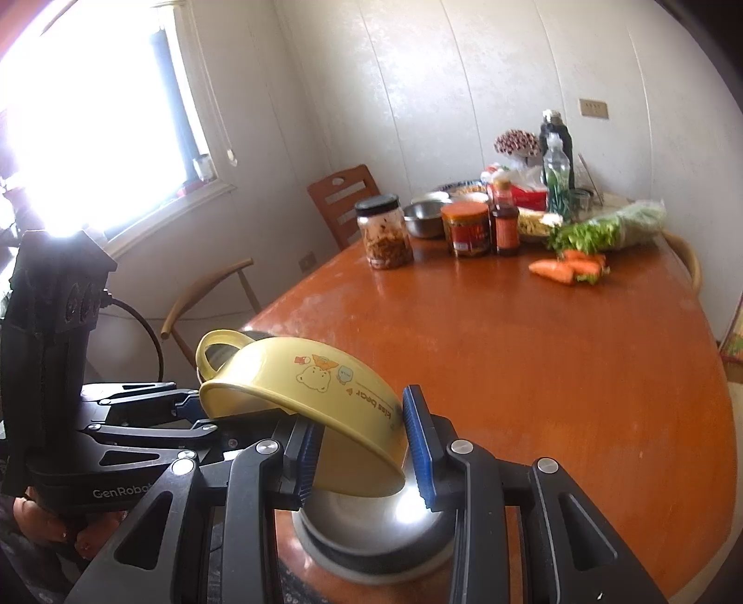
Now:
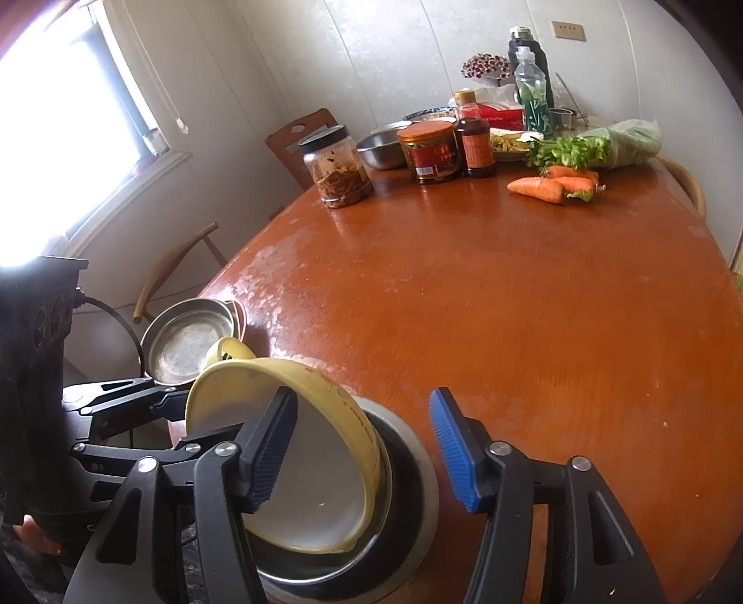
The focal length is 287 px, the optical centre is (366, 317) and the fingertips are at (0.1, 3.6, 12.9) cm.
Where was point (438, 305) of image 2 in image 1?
[468, 363]
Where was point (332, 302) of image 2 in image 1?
[381, 354]
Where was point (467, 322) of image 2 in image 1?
[491, 379]
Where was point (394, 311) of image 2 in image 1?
[433, 367]
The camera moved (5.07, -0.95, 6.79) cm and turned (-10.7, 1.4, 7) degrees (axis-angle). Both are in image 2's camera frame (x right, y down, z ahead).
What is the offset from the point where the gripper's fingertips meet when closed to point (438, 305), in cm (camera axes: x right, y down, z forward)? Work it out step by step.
In image 1: (468, 363)
Lens distortion: too large to triangulate
Estimated depth ~ 27.1 cm
Right of the camera = (x - centre x) * depth / focal length = (438 - 366) * 27.1 / 287 = 6.8 cm
Down from the camera = (y - centre y) * depth / focal length = (305 - 317) * 27.1 / 287 = -1.1 cm
Offset = (right, down, depth) - fingertips = (6.8, -1.1, 27.1) - (0.1, 3.6, 12.9) = (6.7, -4.7, 14.2) cm
Between the fingers? no
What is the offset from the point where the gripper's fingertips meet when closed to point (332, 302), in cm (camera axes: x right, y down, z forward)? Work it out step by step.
In image 1: (381, 354)
Lens distortion: small
Corrected for the turn = (381, 354) rotated by (10.7, -1.4, -7) degrees = (375, 299)
Parallax in x = 375 - 332 = 43 px
Pixels from centre = 375 - 366 = 9 px
Depth = (focal length * move right - pixels from centre * move ahead) / parallax = (287 * 5.07 - 9 * 6.79) / 43 = (1455.09 - 61.11) / 43 = 1393.98 / 43 = 32.4 cm
Right of the camera = (x - centre x) * depth / focal length = (332 - 366) * 32.4 / 287 = -3.8 cm
Down from the camera = (y - centre y) * depth / focal length = (302 - 317) * 32.4 / 287 = -1.7 cm
Offset = (right, down, depth) - fingertips = (-3.8, -1.7, 32.4) - (0.1, 3.6, 12.9) = (-3.9, -5.3, 19.5) cm
Between the fingers? no
